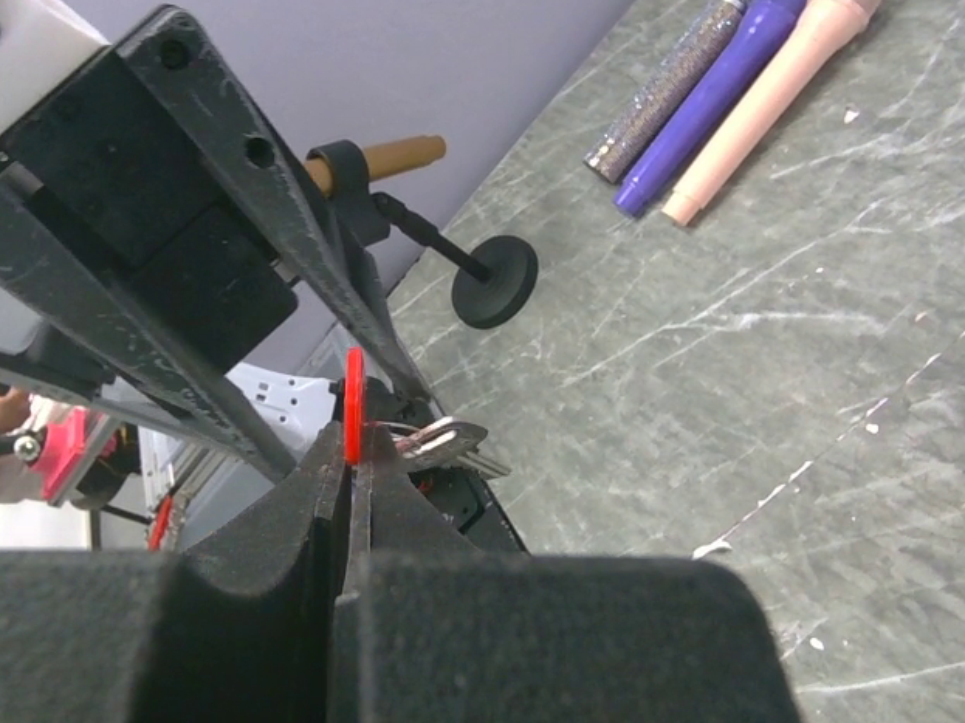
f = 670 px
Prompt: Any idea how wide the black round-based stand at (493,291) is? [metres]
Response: 0.107 metres

